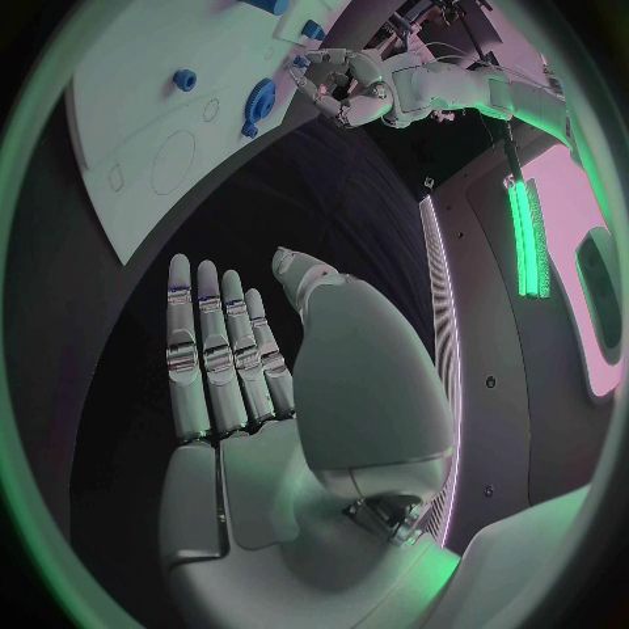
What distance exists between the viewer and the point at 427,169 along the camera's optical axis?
84.09 inches

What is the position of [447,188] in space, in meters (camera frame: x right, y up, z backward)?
(2.207, 1.622, -2.037)

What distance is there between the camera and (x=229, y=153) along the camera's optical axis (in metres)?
0.227

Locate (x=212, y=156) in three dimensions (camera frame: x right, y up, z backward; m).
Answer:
(-0.139, 0.181, -0.192)

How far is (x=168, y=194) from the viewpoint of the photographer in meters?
0.155

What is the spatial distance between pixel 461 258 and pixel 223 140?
2373 millimetres

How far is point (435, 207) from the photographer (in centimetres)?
221.6

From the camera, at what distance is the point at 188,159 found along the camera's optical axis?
0.150m

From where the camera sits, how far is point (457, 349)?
1.346 meters

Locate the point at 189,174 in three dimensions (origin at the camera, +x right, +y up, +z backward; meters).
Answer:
(-0.157, 0.146, -0.171)

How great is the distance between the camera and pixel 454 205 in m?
1.844

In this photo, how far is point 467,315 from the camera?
4.437 feet

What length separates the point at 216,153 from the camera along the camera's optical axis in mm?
197
